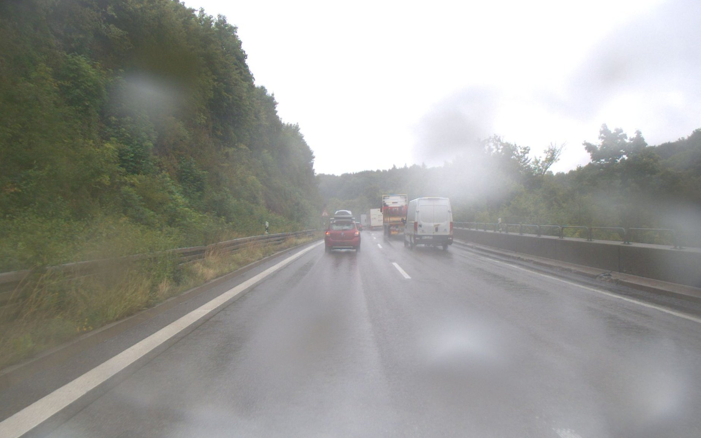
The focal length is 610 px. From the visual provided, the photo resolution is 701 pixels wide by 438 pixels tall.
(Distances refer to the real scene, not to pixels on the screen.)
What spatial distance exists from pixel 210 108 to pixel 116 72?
1882 cm

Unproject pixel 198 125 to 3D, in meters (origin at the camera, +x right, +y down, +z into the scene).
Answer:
(-10.49, -6.13, 42.19)

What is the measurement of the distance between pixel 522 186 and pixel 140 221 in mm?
43613

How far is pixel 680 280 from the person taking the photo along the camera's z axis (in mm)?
13007

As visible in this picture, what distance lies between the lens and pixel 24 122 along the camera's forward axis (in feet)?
47.7

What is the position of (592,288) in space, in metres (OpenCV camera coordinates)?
(5.33, 1.47, 13.47)

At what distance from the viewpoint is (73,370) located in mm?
6239

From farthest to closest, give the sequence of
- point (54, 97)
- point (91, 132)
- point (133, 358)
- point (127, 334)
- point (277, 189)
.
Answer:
point (277, 189) > point (91, 132) > point (54, 97) > point (127, 334) > point (133, 358)

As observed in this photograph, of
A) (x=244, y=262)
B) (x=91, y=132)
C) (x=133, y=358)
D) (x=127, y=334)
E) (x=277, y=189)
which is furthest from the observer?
(x=277, y=189)

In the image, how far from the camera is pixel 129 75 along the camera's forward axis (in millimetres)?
29698

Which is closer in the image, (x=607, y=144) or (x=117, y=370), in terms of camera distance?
(x=117, y=370)

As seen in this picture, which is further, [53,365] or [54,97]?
[54,97]

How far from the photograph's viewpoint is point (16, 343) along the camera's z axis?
612cm

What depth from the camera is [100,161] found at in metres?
19.4

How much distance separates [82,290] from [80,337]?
0.93 meters

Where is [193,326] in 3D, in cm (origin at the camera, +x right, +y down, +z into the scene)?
(-227, 147, 884)

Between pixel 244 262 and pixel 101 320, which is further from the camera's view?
pixel 244 262

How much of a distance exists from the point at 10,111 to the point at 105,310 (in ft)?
26.3

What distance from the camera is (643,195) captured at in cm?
3685

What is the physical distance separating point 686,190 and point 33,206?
3537cm

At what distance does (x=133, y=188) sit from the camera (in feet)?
68.7

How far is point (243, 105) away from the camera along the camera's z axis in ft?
171

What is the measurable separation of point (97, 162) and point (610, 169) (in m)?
31.3
